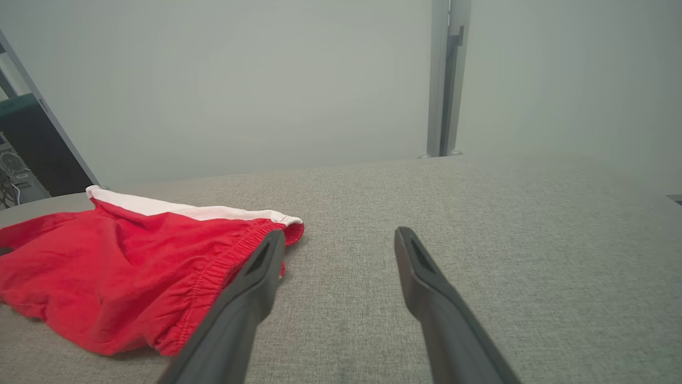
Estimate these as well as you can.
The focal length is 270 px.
What distance is the spot at pixel (x=535, y=347) from the camera at? A rough figure will do.

about 154 mm

How far is the spot at pixel (x=230, y=22) away from the spot at pixel (x=110, y=318)? A rough figure will do.

about 587 mm

Is the spot at pixel (x=493, y=62) less than 400 mm away from where the picture was taken?

no

How far is the spot at pixel (x=385, y=357) from where the picture was taken? A rough figure will do.

about 157 mm

